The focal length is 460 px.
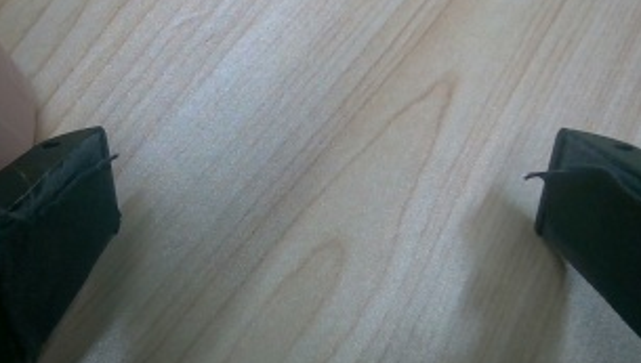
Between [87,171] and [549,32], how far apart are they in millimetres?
115

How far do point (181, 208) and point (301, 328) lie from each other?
0.04 meters

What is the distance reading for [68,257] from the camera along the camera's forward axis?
2.75 inches

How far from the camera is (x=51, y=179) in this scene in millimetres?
66

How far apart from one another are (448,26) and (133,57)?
81 mm

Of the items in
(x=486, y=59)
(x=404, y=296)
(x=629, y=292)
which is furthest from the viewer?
(x=486, y=59)

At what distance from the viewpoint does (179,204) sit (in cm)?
9.7

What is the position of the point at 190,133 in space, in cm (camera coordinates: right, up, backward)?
(-3.0, 1.1, -10.3)

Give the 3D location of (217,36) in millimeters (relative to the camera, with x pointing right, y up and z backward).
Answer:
(-26, 37, -113)

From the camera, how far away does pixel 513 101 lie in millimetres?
111

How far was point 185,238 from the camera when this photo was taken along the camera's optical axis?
95mm

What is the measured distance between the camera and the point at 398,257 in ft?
0.32

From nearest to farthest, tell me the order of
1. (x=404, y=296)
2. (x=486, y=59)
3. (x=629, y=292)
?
(x=629, y=292)
(x=404, y=296)
(x=486, y=59)

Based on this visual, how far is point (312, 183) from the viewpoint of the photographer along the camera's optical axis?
0.10 m

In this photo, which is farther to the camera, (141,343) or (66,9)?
(66,9)

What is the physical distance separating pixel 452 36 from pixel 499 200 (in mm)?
44

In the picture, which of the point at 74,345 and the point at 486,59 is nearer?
the point at 74,345

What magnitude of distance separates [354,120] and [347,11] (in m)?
0.03

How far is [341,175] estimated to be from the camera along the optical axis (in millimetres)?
102

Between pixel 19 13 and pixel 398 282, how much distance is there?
11.6 centimetres

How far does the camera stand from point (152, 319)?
0.293 feet

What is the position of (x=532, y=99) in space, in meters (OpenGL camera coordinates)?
(0.051, 0.020, -0.112)

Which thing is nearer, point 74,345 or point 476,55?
point 74,345
